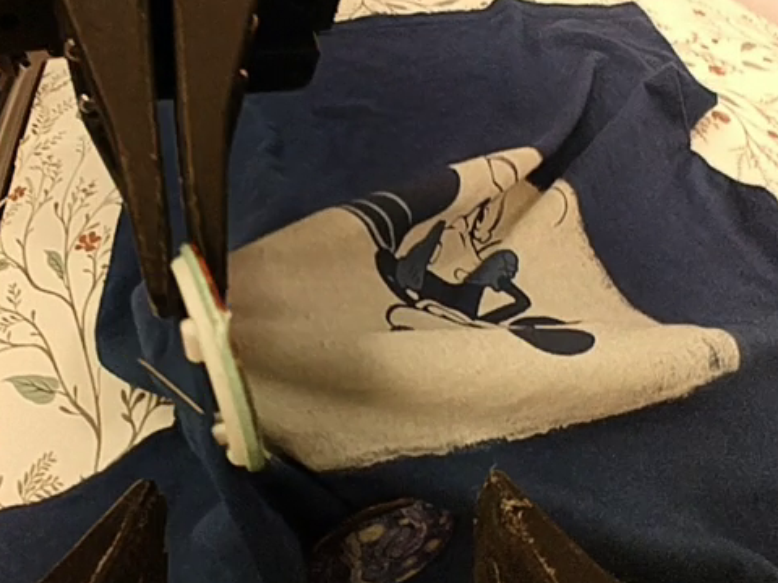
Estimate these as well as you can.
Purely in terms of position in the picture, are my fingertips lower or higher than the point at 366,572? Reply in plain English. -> The fingertips are higher in the picture.
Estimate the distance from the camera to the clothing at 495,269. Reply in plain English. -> 22.9 cm.
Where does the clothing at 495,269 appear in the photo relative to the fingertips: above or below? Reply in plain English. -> In the photo, the clothing at 495,269 is above the fingertips.
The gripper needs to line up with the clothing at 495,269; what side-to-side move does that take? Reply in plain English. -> Something like 7.8 cm right.
